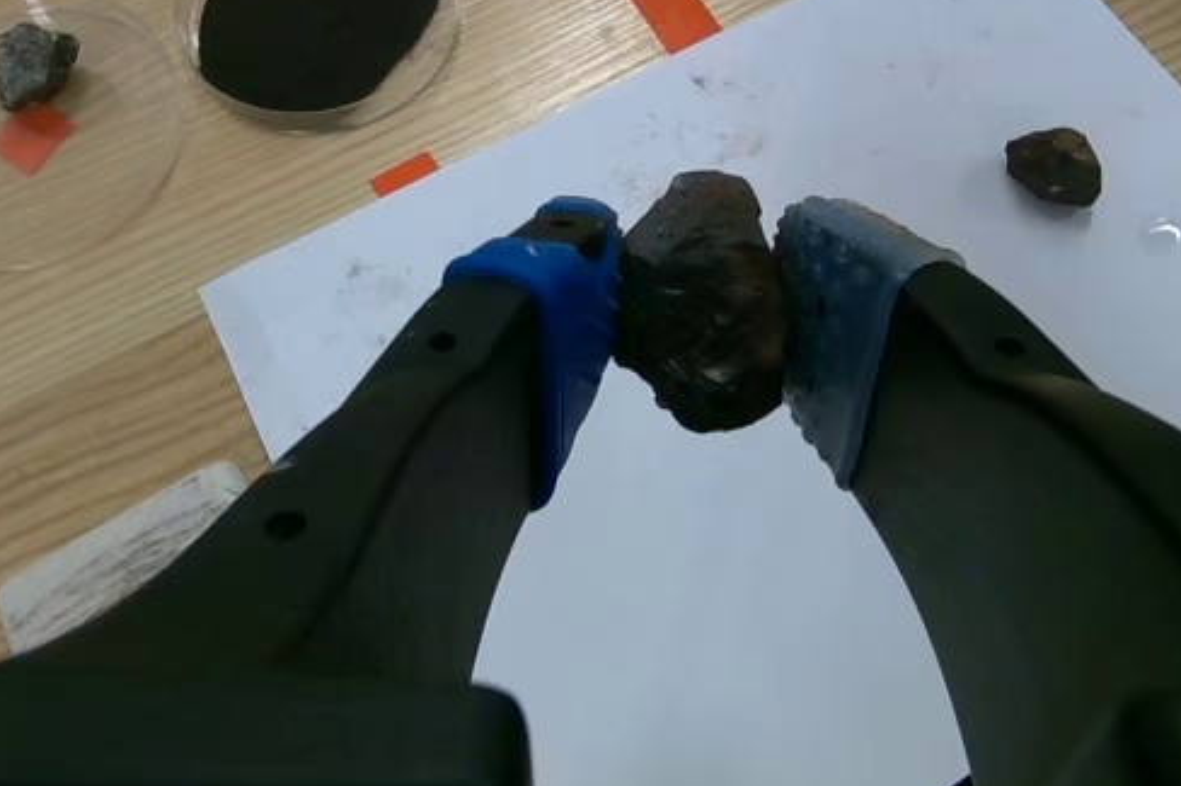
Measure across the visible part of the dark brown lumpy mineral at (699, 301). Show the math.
True size ≈ 2.3 cm
Opposite edges: (618, 301), (782, 301)
Size in the image = 782 − 618 = 164 px
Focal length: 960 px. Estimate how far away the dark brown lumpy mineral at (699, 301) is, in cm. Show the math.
Distance from the camera = focal length × true size / size in the image = 960 × 2.3 / 164 = 13.5 cm
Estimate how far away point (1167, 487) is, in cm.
7.7
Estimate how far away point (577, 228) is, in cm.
12.9
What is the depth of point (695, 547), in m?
0.242
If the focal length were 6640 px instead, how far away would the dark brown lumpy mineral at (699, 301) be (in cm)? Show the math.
Distance from the camera = focal length × true size / size in the image = 6640 × 2.3 / 164 = 93.1 cm
